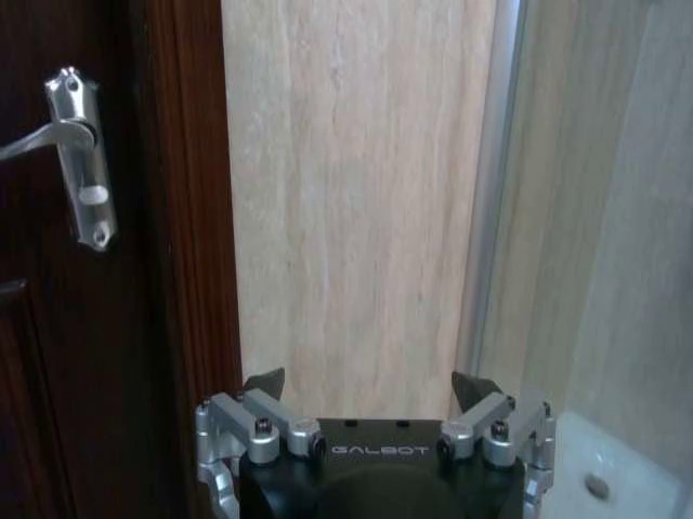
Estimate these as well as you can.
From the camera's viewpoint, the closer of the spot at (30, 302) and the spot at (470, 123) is the spot at (30, 302).
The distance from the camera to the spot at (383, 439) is 13.7 centimetres.
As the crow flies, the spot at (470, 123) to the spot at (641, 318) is 51.3 centimetres.
